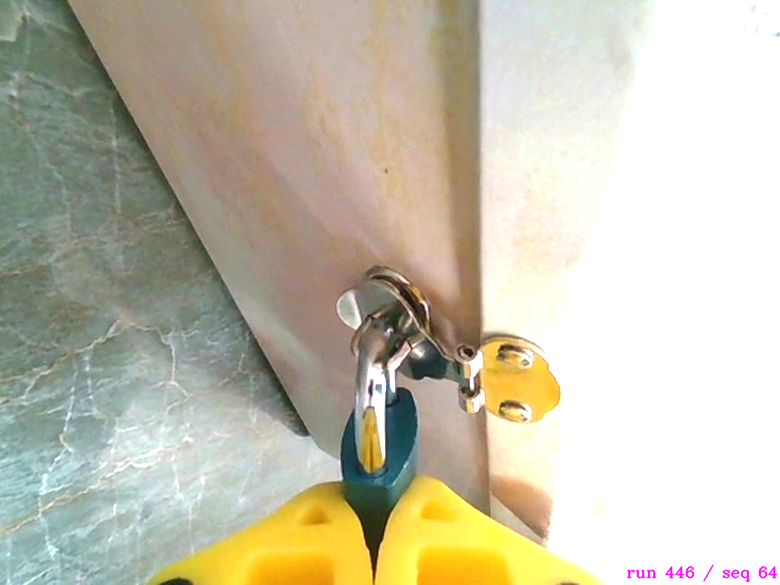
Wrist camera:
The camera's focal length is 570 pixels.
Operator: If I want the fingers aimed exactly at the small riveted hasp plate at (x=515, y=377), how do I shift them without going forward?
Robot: 20 mm to the right and 28 mm up.
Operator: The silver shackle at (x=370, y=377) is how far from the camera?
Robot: It's 79 mm away.
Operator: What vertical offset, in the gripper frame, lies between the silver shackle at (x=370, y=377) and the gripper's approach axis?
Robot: 29 mm up in the wrist view.
